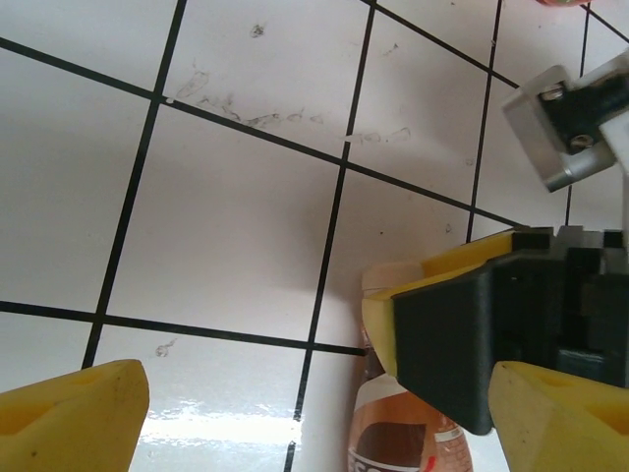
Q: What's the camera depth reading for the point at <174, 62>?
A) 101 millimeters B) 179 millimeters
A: B
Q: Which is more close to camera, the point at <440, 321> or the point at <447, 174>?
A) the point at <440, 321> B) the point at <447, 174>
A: A
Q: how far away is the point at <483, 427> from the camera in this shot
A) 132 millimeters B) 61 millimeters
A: A
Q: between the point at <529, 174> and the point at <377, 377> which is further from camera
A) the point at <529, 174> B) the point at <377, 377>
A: A
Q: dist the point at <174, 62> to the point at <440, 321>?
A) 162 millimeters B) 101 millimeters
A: A
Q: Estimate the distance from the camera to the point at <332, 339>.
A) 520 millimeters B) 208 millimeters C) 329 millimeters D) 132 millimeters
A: B
